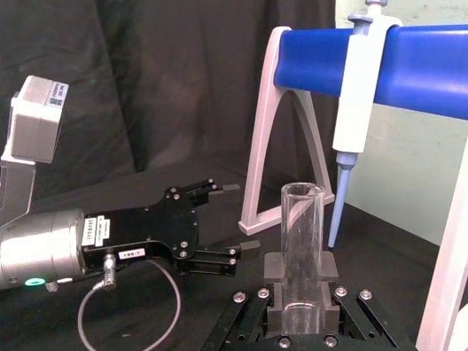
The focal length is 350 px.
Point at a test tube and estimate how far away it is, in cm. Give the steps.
Location: (301, 198)
Edge pixels: (283, 258), (320, 258)
Size in the image = 320 − 283 = 37 px
Real size ≈ 1.5 cm
Depth = focal length × real size / size in the image = 350 × 1.5 / 37 = 14.2 cm
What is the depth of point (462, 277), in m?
0.26
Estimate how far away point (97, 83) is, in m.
0.64
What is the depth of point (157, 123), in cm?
73.3
